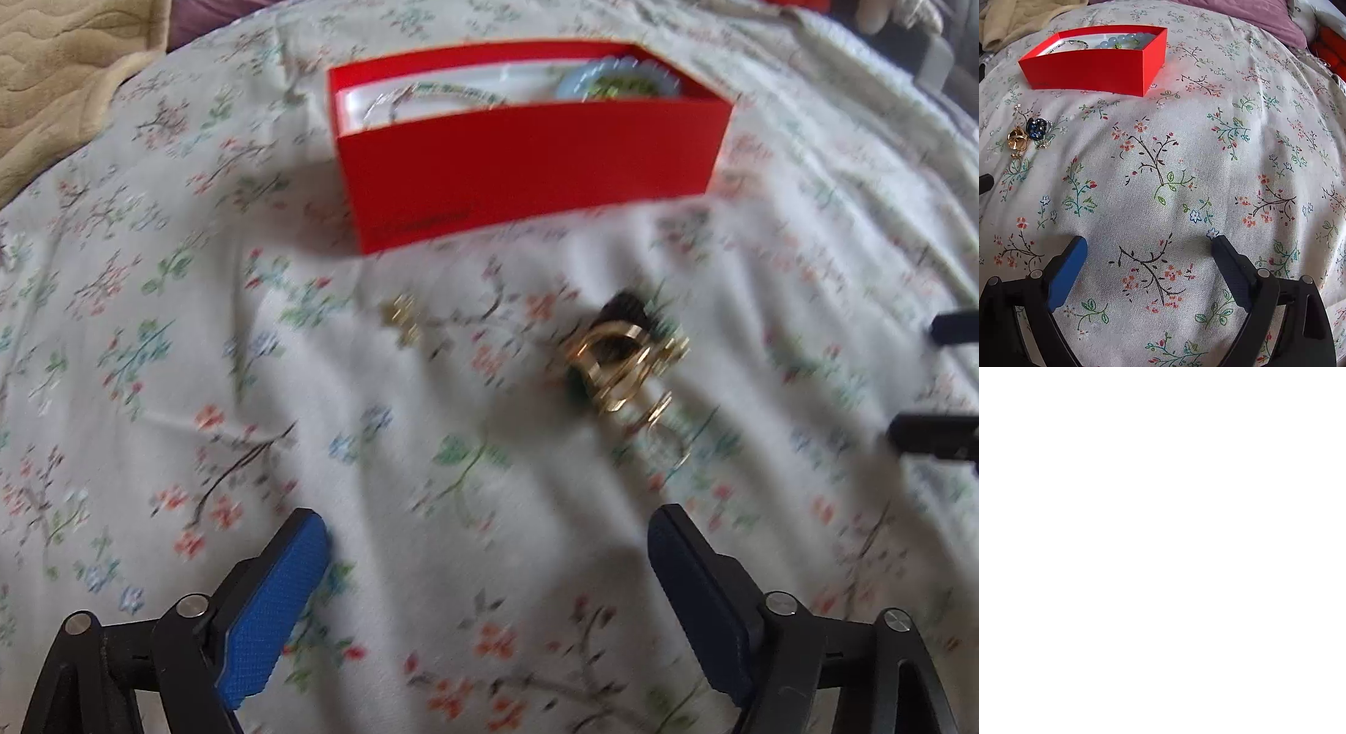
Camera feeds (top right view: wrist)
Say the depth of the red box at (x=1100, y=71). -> Around 144 mm.
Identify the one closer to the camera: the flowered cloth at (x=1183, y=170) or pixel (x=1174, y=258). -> Pixel (x=1174, y=258) is nearer.
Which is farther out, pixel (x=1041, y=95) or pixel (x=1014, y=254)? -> Pixel (x=1041, y=95) sits farther back.
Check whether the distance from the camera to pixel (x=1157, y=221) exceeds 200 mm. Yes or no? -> No.
